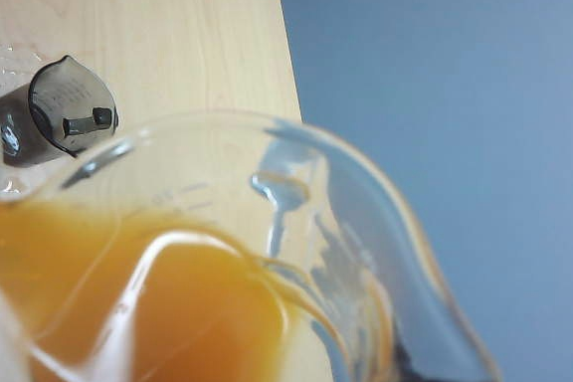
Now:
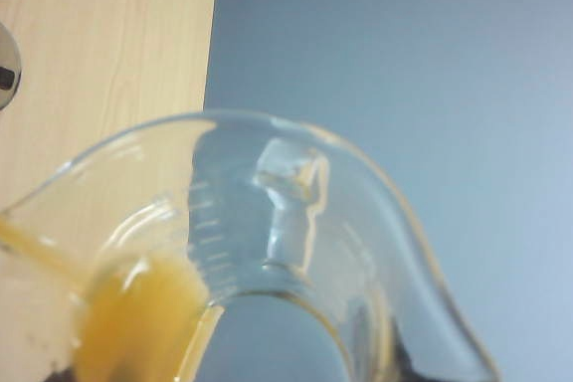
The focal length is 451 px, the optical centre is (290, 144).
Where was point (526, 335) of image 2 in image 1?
out of view
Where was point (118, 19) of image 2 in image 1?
[194, 39]
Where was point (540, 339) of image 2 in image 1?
out of view
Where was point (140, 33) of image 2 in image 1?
[218, 46]
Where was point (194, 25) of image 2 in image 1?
[266, 24]
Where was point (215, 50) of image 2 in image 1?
[294, 41]
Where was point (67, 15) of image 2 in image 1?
[147, 49]
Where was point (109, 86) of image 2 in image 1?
[204, 103]
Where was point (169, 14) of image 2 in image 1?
[239, 20]
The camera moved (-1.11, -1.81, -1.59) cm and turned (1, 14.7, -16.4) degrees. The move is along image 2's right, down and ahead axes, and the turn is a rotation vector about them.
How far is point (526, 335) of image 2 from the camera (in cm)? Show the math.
Same point in image 1: out of view, so can't triangulate
Depth ~ 58.2 cm
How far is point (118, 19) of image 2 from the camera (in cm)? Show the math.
Same point in image 1: (194, 39)
Lens distortion: small
With the camera's turn undone = (194, 39) rotated by (-1, -14.7, 16.4) degrees = (102, -3)
Shift in y = -3 - 19 = -22 px
Pixels from centre = -3 - 144 = -147 px
Depth = (focal length * move down - pixels from centre * move ahead) / shift = (451 * (-1.81) - (-147) * (-1.59)) / (-22) = (-816.31 - 233.73) / (-22) = -1050.04 / (-22) = 47.7 cm
